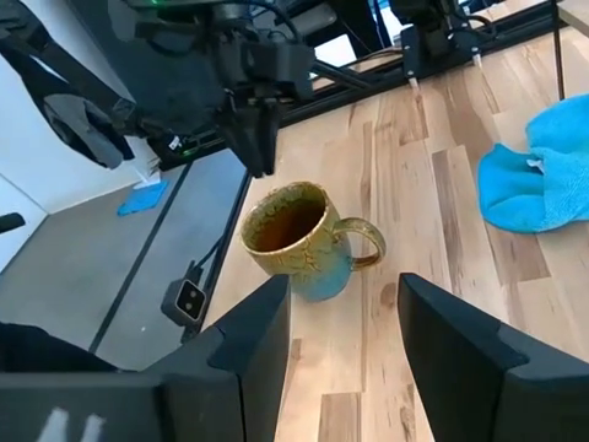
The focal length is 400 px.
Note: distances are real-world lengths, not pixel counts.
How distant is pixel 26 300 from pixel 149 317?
136.1 centimetres

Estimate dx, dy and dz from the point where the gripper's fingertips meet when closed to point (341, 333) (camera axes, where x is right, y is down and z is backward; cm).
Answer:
(3.4, 9.9, -30.8)

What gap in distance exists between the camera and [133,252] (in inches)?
101.49

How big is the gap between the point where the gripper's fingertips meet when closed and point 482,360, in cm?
4.9

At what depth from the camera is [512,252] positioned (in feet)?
1.267

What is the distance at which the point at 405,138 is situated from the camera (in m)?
0.599

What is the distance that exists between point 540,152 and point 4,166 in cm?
389.5

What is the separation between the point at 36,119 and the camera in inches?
117.12

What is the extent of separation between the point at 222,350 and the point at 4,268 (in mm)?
4038

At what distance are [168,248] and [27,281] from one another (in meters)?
1.388

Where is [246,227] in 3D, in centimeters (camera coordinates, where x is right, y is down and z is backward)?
(-5.1, 0.7, -43.3)

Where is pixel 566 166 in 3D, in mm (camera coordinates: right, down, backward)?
(272, -55, -385)

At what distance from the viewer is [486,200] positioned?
1.400ft

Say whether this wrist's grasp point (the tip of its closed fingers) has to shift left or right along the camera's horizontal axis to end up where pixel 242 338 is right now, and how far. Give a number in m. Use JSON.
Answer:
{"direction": "left", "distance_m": 0.025}

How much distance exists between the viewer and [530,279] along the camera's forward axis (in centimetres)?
35.9

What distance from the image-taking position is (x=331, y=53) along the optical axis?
3.464ft

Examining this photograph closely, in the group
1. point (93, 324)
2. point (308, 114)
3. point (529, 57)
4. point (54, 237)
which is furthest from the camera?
point (54, 237)

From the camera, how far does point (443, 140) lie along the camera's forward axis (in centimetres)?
55.5

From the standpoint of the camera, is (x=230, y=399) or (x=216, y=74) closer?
(x=230, y=399)

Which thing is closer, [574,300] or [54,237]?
[574,300]

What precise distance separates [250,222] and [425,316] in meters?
0.364

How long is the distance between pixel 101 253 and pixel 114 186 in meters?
0.814

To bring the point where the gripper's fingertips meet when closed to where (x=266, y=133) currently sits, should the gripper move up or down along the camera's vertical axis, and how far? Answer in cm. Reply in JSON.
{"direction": "up", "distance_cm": 10.0}

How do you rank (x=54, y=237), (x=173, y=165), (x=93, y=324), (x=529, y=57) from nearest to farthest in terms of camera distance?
1. (x=529, y=57)
2. (x=173, y=165)
3. (x=93, y=324)
4. (x=54, y=237)

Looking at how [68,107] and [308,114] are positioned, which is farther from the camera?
[68,107]

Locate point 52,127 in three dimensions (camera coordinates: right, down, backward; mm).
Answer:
(-1573, -610, -2651)

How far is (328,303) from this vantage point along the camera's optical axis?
45.1cm
